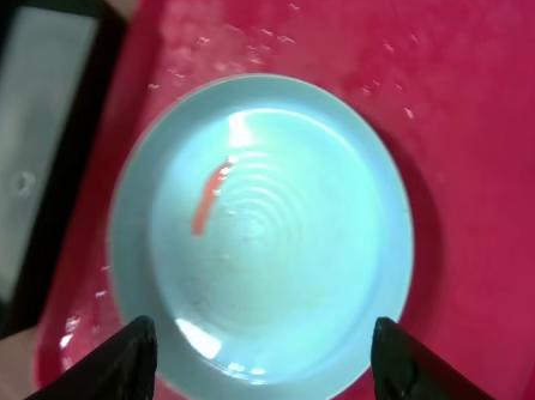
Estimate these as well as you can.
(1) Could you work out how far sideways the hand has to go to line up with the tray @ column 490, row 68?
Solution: right: 10.7 cm
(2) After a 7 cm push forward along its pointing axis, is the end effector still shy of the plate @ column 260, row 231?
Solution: yep
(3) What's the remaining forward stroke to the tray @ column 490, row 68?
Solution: 12.2 cm
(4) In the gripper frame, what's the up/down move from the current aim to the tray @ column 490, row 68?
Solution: up: 4.8 cm
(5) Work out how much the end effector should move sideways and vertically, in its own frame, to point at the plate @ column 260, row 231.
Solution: left: 0.3 cm, down: 4.4 cm
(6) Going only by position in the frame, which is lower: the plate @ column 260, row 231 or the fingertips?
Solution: the fingertips
